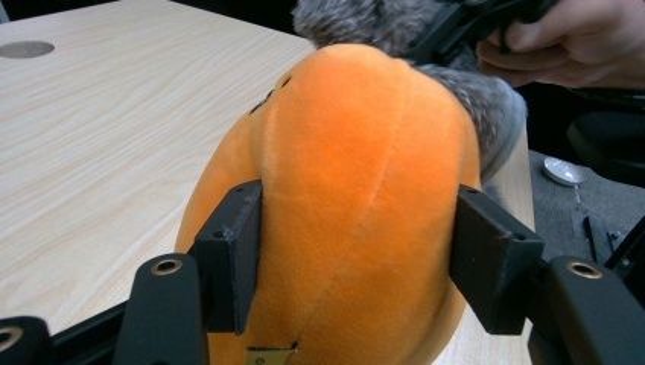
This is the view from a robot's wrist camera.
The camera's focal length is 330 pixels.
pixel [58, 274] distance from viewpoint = 17.2cm
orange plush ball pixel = [358, 189]
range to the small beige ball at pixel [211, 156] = Not in frame
